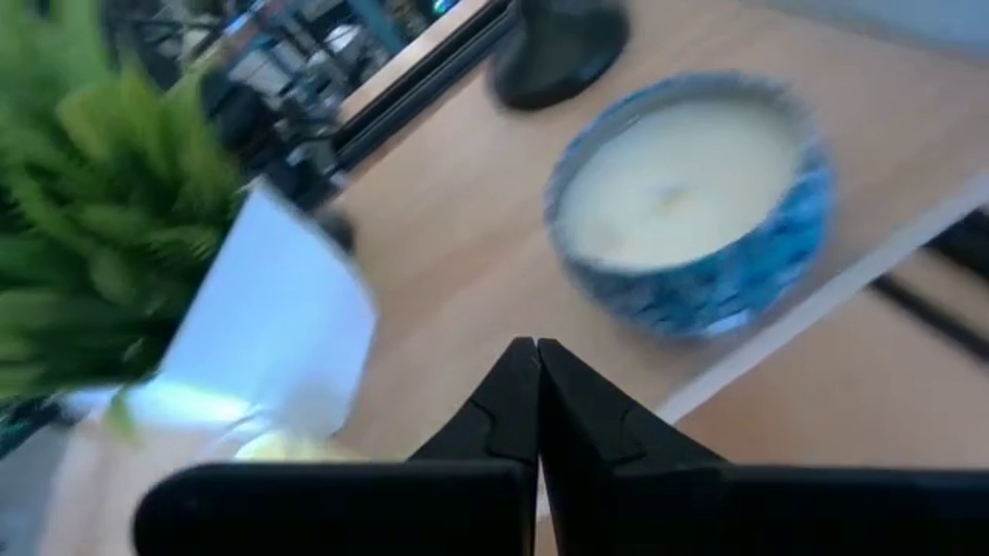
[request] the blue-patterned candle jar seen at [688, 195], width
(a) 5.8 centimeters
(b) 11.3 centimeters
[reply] (a)
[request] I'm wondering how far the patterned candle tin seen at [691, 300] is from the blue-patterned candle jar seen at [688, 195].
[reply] 2.4 centimeters
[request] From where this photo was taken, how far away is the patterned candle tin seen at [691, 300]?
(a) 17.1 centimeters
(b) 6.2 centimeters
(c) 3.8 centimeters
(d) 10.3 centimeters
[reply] (d)
